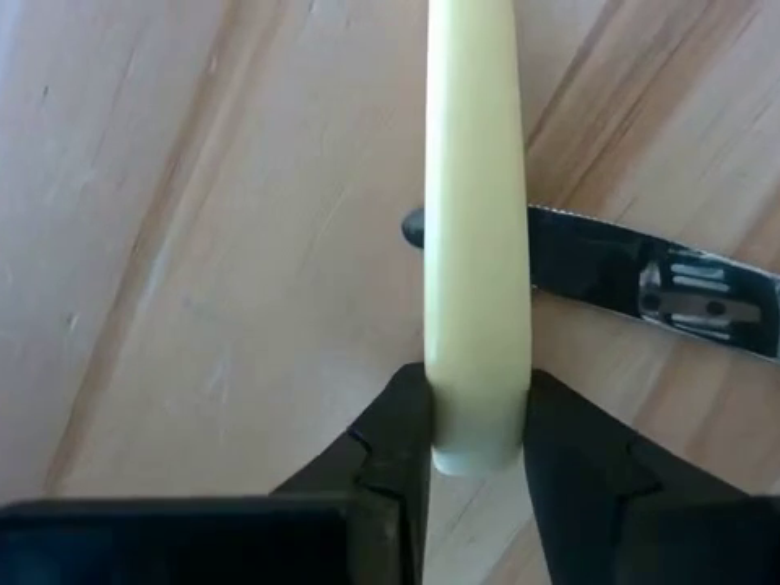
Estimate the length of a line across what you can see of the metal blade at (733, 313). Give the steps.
Real size ≈ 1.3 cm
Endpoints: (724, 342), (748, 267)
Size in the image = sqrt((748 - 724)^2 + (342 - 267)^2) = 79 px
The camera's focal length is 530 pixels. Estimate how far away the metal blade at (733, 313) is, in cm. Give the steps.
Depth = focal length * real size / size in the image = 530 * 1.3 / 79 = 8.7 cm
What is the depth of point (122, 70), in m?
0.084
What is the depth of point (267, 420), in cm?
10.6
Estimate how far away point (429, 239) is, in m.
0.087
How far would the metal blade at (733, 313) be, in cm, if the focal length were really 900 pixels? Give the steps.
Depth = focal length * real size / size in the image = 900 * 1.3 / 79 = 14.8 cm
